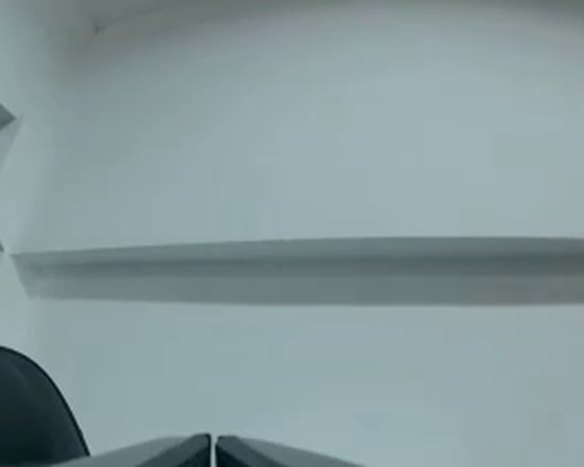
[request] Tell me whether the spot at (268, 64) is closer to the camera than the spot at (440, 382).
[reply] no
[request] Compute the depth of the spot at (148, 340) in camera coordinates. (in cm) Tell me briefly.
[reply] Measured from the camera, the spot at (148, 340) is 92.5 cm away.
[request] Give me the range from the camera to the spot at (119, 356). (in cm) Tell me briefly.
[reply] Along the camera's viewing axis, the spot at (119, 356) is 90.6 cm out.
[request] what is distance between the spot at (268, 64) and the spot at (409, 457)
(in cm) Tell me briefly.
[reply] Taking depth into account, the spot at (268, 64) and the spot at (409, 457) are 139.3 cm apart.
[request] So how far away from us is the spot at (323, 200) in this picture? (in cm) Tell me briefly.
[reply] In camera coordinates, the spot at (323, 200) has a depth of 95.8 cm.
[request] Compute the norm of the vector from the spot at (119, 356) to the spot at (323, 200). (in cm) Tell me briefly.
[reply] Going straight from the spot at (119, 356) to the spot at (323, 200) covers 79.5 cm.
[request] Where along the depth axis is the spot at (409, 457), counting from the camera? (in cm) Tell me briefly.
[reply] The spot at (409, 457) sits 74.9 cm from the camera.
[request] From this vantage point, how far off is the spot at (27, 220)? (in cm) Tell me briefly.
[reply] The depth of the spot at (27, 220) is 105.8 cm.
